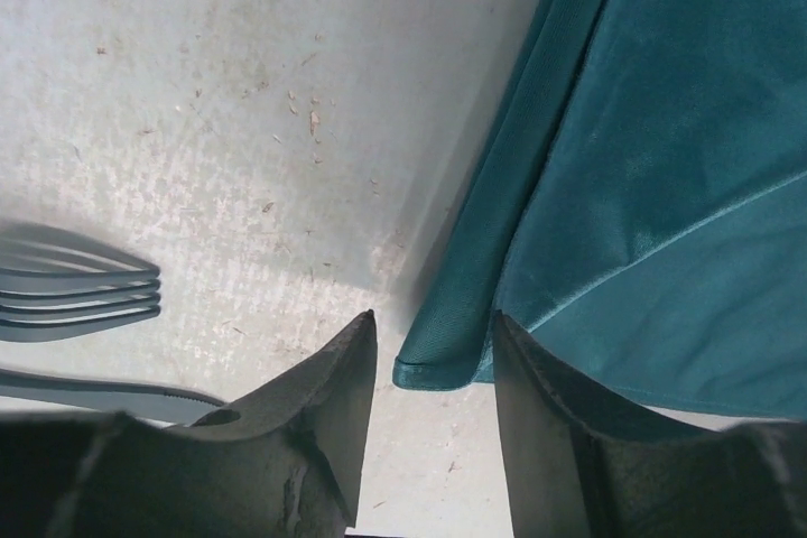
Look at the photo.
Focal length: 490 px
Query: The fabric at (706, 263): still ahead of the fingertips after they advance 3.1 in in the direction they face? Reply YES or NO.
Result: NO
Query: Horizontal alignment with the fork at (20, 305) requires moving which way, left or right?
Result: left
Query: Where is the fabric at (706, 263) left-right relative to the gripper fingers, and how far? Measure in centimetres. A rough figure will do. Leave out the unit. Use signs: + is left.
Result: -10
